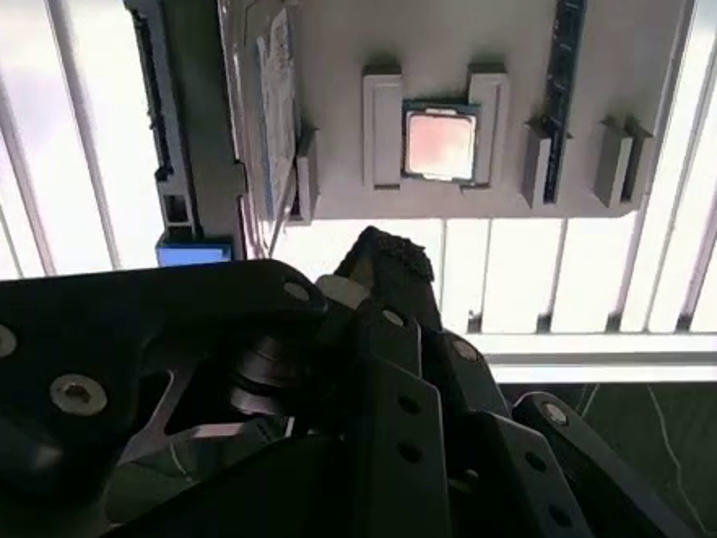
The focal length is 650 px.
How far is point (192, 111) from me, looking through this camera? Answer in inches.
6.3
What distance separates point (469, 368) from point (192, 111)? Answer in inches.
3.7
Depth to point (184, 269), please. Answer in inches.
4.0
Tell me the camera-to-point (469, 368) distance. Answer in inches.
4.8
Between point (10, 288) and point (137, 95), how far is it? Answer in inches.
10.1
